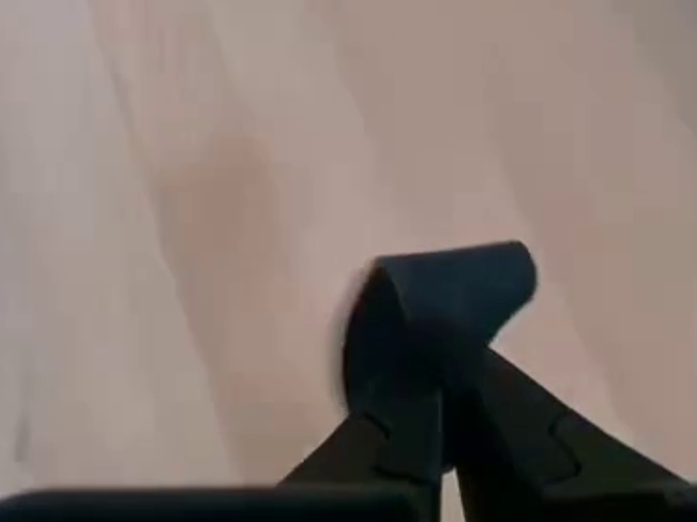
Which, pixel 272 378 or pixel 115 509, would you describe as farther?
pixel 272 378

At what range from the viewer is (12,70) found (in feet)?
0.830

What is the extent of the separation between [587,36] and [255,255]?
0.618 feet

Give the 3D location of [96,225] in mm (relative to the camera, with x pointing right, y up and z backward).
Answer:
(-95, 13, -237)

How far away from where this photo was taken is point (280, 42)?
0.267m

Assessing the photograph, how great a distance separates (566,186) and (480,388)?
0.655ft

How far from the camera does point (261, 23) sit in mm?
269

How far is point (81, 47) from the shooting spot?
0.258 metres

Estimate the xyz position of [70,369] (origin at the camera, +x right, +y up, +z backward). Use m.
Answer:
(-0.098, -0.039, -0.222)

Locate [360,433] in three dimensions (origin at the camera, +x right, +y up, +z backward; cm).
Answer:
(0.1, -1.9, -6.9)

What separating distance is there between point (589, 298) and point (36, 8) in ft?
0.853

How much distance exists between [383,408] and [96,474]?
174 millimetres

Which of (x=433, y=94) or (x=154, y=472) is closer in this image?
(x=154, y=472)

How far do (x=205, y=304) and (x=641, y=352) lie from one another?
17.5 cm

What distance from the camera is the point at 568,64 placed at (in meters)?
0.277

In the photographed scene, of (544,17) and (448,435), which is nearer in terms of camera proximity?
(448,435)

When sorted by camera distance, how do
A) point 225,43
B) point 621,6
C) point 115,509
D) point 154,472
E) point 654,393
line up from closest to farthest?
point 115,509, point 154,472, point 654,393, point 225,43, point 621,6

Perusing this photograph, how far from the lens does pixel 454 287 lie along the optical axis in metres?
0.101

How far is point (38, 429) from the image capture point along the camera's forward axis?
21.5 cm

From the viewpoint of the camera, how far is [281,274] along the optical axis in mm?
237

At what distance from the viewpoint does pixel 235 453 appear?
218 mm

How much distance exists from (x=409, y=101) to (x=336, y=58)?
37mm

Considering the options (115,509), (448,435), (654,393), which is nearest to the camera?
(115,509)
